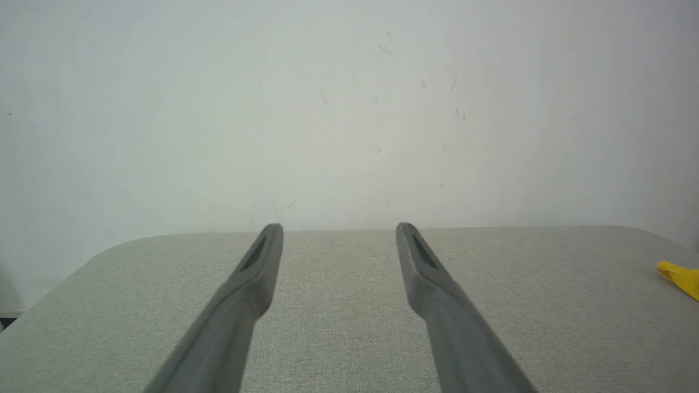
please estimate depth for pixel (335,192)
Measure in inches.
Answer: About 25.7 in.
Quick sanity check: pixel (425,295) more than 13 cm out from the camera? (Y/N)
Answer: N.
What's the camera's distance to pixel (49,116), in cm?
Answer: About 54.8 cm.
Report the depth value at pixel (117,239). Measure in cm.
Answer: About 66.2 cm.
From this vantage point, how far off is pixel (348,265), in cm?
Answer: About 40.2 cm.
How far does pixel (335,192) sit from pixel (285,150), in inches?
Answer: About 5.7 in.
